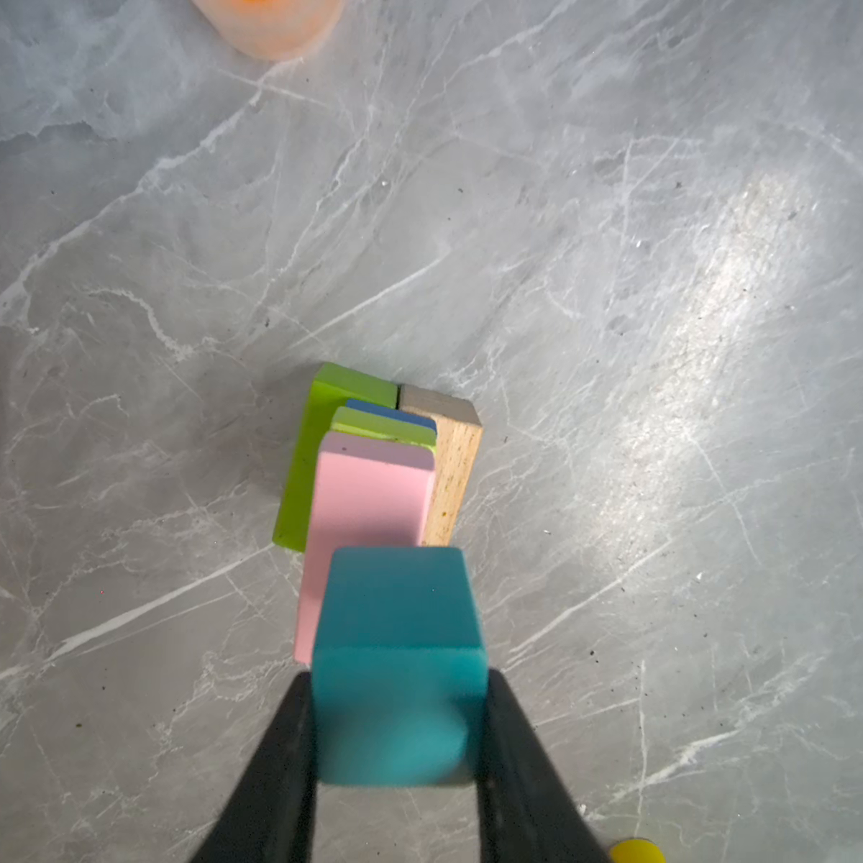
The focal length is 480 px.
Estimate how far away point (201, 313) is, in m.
0.184
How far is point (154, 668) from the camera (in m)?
0.233
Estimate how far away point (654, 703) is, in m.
0.230
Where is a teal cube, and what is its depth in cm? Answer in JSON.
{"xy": [398, 669], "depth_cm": 8.1}
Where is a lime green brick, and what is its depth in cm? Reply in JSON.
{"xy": [351, 421], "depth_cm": 13.6}
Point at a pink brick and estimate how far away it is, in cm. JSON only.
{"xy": [375, 477], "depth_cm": 11.9}
